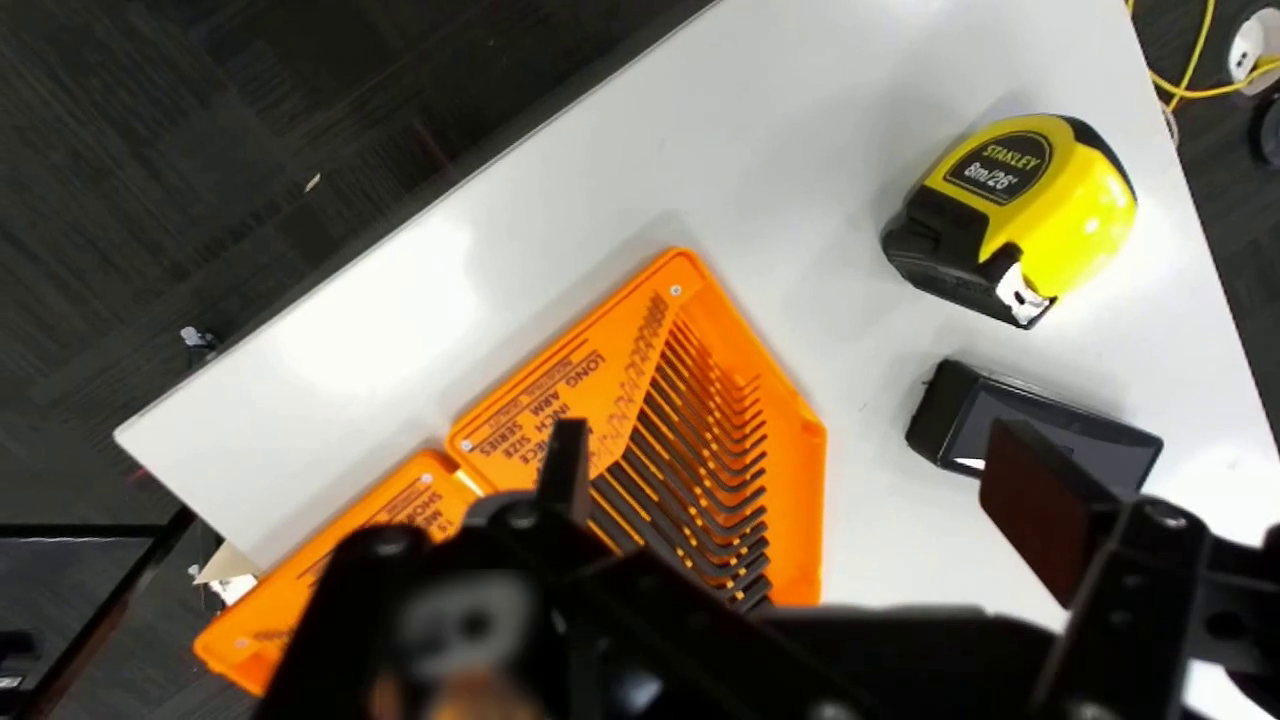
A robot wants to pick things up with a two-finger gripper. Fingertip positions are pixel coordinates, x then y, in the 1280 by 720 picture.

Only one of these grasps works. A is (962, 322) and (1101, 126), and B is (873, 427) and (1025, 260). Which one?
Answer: A

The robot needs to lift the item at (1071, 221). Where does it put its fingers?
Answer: [[951, 315], [1099, 123]]

